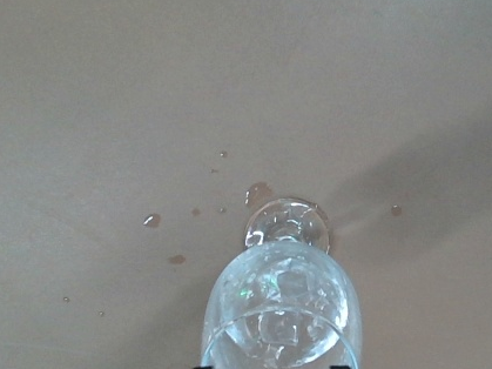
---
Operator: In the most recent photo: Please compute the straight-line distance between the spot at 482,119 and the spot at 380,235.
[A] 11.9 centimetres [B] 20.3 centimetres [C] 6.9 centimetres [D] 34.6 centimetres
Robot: A
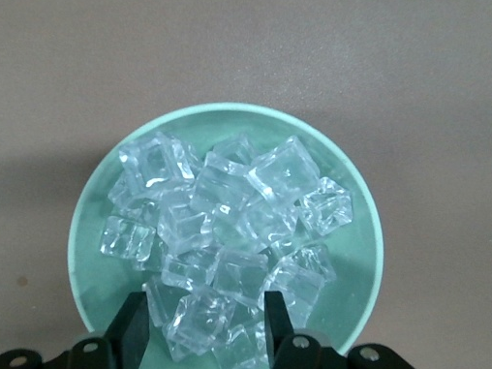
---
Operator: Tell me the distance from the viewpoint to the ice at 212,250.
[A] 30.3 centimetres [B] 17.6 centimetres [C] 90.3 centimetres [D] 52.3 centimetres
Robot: B
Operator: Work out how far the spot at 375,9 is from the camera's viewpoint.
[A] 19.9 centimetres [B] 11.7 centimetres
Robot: A
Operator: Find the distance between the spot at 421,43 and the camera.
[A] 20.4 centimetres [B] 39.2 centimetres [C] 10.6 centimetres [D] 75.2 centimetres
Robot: A
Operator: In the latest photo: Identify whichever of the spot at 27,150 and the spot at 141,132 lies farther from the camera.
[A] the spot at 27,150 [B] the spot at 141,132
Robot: A
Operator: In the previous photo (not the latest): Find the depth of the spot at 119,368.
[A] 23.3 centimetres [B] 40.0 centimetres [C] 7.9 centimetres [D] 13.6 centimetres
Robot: B
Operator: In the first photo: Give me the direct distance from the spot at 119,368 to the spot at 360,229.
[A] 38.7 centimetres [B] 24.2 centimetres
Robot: B
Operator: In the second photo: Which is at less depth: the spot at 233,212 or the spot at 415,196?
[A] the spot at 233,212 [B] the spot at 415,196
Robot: A
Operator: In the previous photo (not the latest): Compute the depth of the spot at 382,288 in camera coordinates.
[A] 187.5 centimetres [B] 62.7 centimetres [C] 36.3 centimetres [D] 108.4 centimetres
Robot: C
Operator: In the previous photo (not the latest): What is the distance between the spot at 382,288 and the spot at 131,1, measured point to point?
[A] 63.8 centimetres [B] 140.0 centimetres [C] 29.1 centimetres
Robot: C
